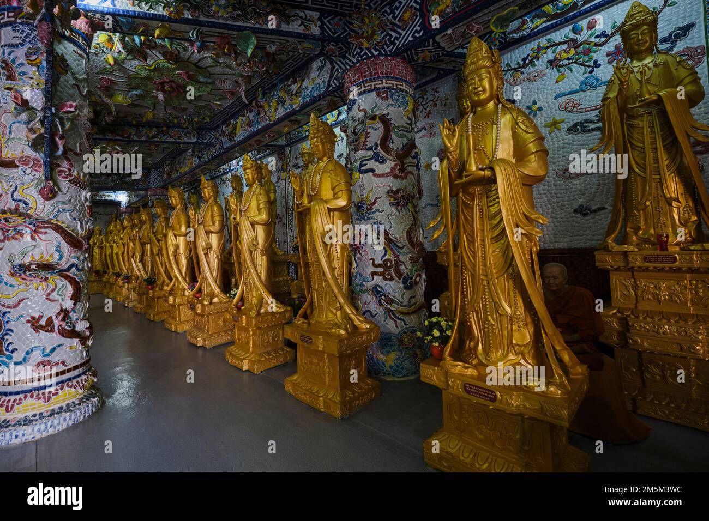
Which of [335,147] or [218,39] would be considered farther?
[335,147]

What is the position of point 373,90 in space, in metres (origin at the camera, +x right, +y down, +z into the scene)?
(0.23, -2.04, 3.96)

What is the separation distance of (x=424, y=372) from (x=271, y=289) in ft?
11.3

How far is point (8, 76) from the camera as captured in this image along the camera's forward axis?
9.39 feet

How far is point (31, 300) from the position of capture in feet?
9.50

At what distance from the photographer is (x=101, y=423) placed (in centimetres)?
302

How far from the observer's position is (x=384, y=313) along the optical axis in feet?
13.1

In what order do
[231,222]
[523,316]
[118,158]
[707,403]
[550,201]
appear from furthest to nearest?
[118,158] → [231,222] → [550,201] → [707,403] → [523,316]

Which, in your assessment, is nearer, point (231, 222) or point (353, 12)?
point (353, 12)

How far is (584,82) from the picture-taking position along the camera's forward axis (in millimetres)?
3648

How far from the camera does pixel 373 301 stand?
4.05 m

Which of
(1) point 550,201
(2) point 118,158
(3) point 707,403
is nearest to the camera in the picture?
(3) point 707,403

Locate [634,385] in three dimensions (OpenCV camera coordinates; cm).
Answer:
(247, 111, 293)

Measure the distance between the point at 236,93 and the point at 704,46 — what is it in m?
6.72

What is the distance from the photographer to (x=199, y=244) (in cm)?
591

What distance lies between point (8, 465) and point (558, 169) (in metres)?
5.71

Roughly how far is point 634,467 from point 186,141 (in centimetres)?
977

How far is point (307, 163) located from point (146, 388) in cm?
317

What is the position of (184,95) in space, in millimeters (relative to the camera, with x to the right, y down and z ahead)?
(-3395, -3308, 6617)

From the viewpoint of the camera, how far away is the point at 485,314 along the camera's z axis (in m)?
2.25

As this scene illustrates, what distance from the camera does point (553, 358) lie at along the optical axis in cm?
196

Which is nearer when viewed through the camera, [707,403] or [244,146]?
[707,403]

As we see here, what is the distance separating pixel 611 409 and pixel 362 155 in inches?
133
